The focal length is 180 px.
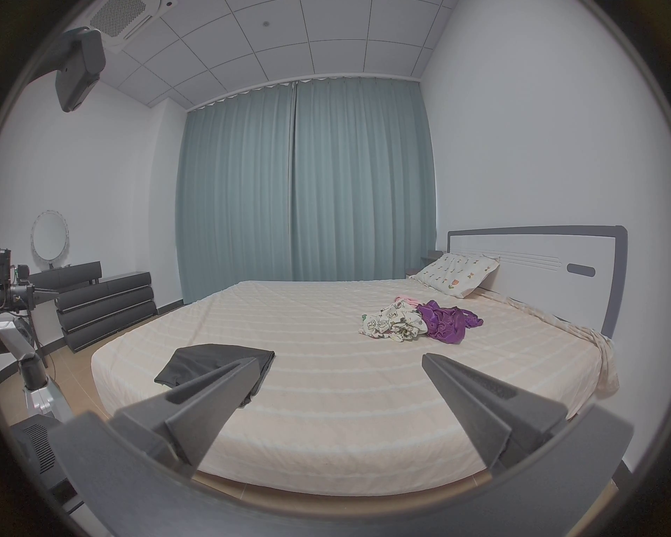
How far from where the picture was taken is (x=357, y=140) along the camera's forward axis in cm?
177.1

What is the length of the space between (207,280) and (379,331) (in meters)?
2.34

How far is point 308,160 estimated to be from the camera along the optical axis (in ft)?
5.99

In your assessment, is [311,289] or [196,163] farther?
[196,163]

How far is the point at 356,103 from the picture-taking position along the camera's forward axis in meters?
1.70

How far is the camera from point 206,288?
2103 mm

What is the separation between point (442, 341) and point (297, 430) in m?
0.55

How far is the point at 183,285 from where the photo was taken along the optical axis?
6.843 feet

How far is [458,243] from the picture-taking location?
141.6 cm

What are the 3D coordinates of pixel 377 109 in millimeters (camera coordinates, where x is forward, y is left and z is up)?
(1691, -498, 1863)

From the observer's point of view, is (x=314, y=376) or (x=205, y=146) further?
(x=205, y=146)

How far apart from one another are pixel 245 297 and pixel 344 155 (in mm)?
1729

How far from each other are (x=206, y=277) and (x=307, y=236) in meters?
1.46

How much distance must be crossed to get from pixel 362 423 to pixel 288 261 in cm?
180.9

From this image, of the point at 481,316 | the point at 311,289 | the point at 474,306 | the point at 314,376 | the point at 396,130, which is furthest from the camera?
the point at 396,130

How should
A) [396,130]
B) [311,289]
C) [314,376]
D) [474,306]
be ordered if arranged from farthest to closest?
[396,130], [311,289], [474,306], [314,376]

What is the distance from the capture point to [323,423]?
0.30m

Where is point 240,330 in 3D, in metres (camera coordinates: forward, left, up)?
(0.702, 0.404, -0.262)

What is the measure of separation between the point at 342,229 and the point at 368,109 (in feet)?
4.89

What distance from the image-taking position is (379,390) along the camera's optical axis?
39.4 cm

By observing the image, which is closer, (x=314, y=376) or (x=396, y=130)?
(x=314, y=376)

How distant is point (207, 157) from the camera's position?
6.002ft

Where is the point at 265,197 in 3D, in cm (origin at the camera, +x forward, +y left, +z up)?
(190.6, 79.0, 80.6)
